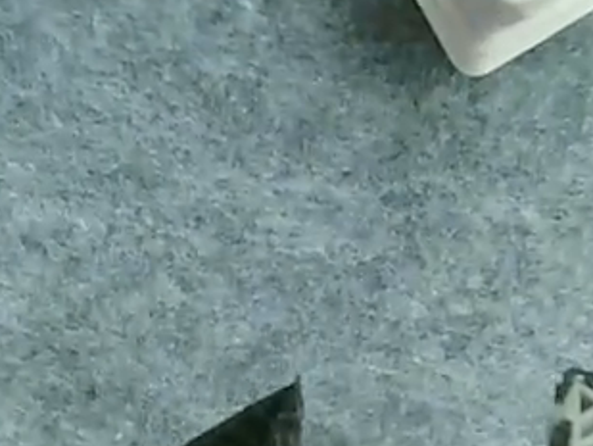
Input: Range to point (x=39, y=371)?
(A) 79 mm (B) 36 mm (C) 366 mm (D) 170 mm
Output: (D)
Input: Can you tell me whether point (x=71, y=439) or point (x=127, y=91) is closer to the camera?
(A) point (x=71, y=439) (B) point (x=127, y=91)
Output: (B)
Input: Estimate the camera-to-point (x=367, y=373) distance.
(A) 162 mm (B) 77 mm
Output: (A)
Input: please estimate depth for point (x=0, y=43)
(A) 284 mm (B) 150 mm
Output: (B)
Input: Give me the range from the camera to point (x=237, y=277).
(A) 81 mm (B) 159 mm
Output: (B)
